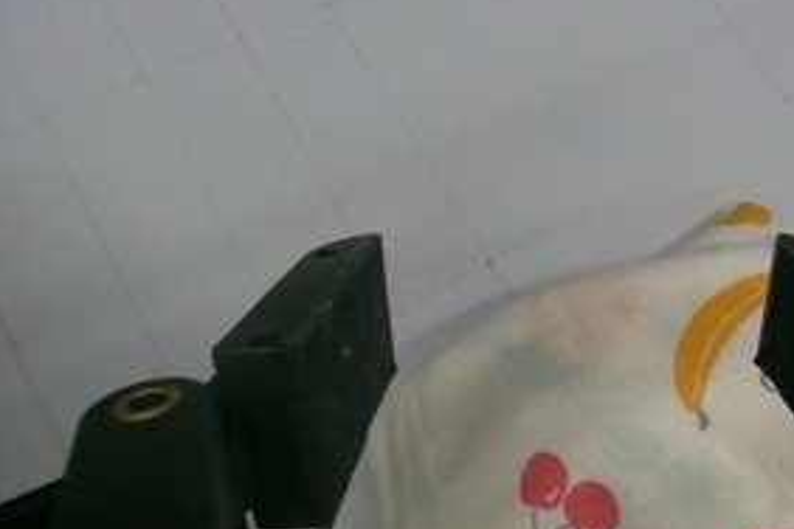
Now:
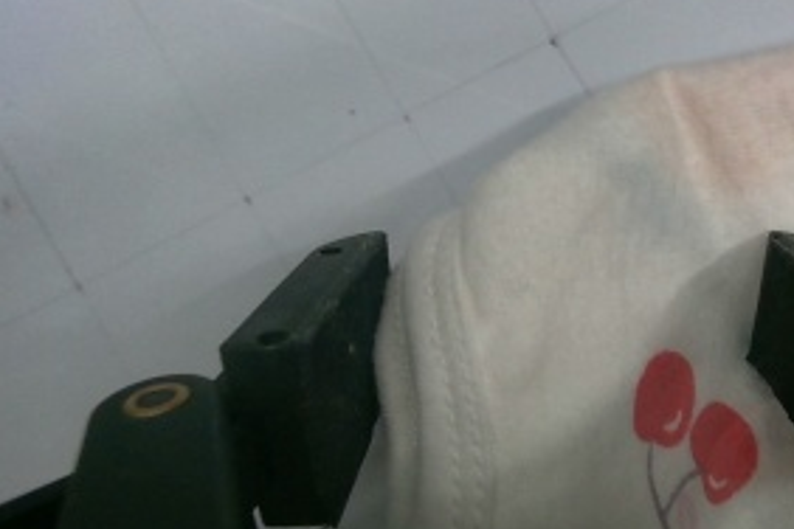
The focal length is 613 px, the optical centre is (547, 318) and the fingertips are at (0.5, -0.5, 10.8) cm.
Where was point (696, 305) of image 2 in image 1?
[566, 423]
